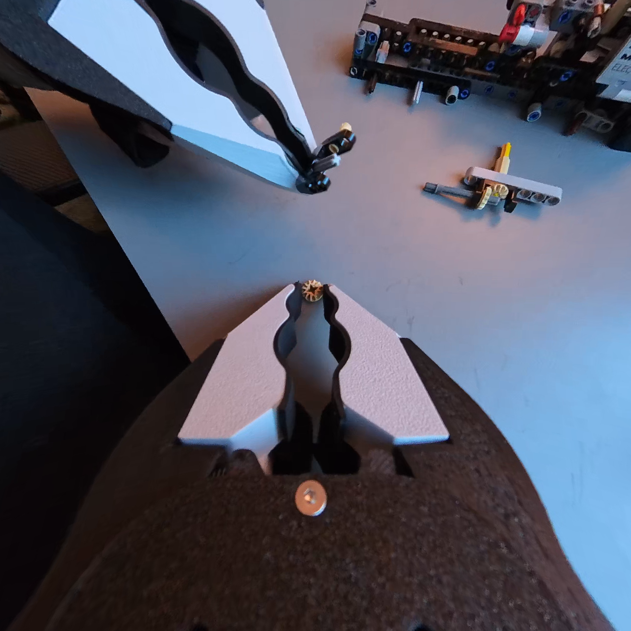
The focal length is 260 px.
**Question:** Camera-to-point (366, 51) range? Measure in inches. Digits only.
**Answer:** 7.3

**Question:** Camera-to-point (442, 55) range? Measure in inches. Digits only.
**Answer:** 7.0

**Question:** Camera-to-point (592, 166) range? Measure in inches. Digits only.
**Answer:** 6.9

**Question:** Camera-to-point (49, 214) range? Measure in inches. Digits only.
**Answer:** 6.6

**Question:** Camera-to-point (276, 362) range? Measure in inches. Digits only.
**Answer:** 3.3

**Question:** Camera-to-point (476, 2) range? Measure in inches. Digits only.
**Answer:** 8.5

**Question:** Depth of point (515, 103) from the viewer? Measure in inches. Digits only.
**Answer:** 7.4

